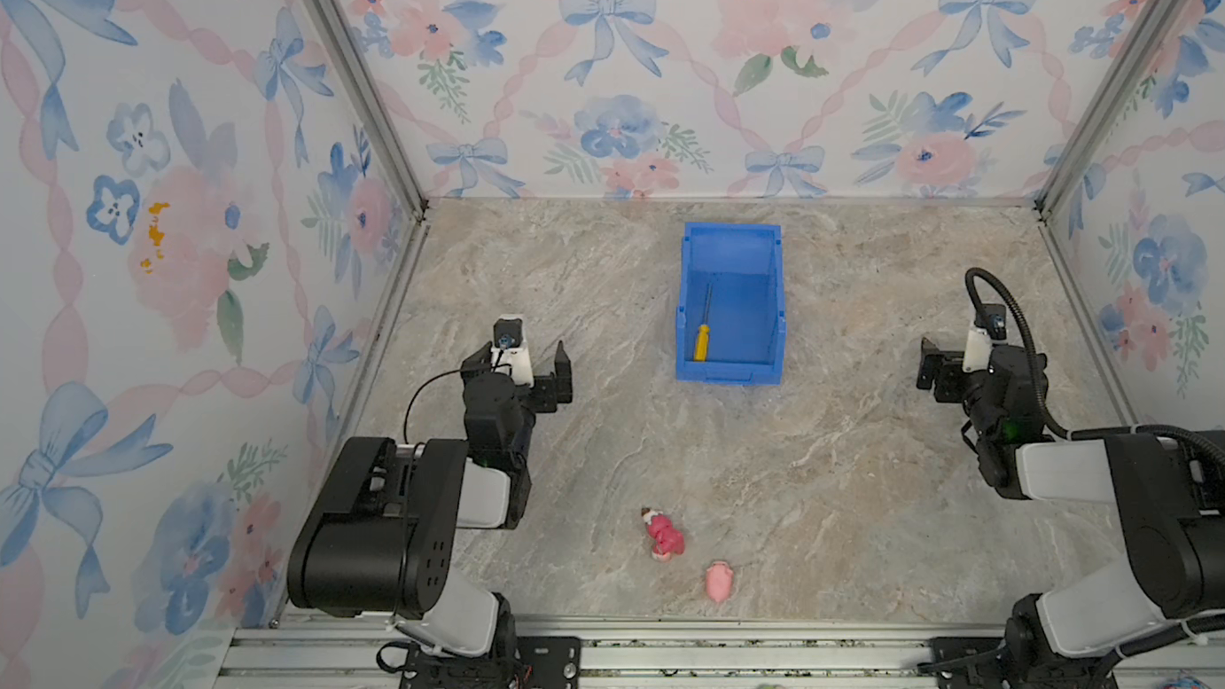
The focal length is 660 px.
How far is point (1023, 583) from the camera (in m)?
0.82
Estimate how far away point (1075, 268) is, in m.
1.18
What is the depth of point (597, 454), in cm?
92.6
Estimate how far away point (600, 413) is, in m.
0.96
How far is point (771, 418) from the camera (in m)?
0.96
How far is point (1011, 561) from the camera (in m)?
0.84
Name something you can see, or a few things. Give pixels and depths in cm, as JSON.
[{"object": "pink red toy figure", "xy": [667, 541], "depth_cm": 81.9}, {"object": "small pink toy", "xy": [720, 579], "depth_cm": 80.5}]
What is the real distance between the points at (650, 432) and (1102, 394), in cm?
67.8
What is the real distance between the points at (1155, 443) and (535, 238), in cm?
93.9
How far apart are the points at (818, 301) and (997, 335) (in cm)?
33.1
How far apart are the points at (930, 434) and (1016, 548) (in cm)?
17.2
